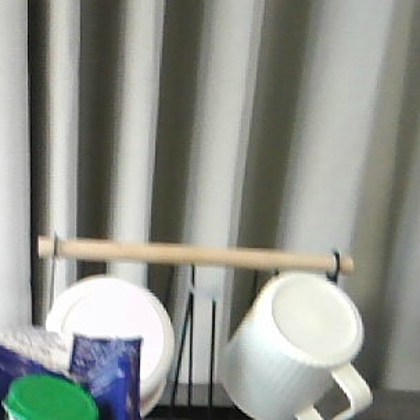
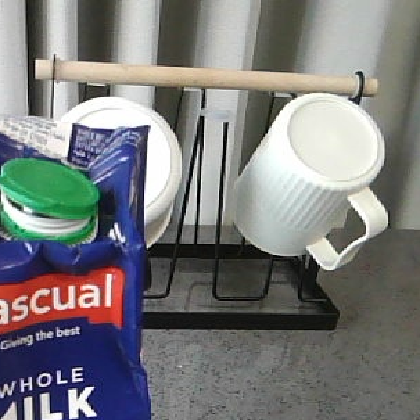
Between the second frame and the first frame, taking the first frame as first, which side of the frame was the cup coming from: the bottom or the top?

The bottom

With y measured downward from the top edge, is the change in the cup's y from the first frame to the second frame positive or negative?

Negative

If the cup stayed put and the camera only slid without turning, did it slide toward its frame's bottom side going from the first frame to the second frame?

Yes

